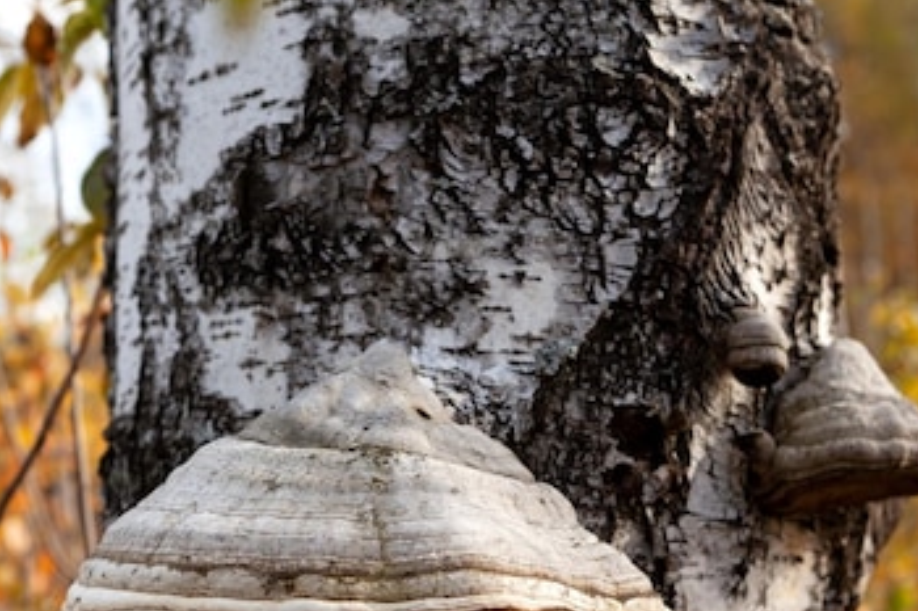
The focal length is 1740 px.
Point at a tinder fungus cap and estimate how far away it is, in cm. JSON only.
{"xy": [371, 554], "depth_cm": 46.9}
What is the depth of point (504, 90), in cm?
54.7
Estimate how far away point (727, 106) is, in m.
0.561
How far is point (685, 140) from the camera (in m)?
0.554
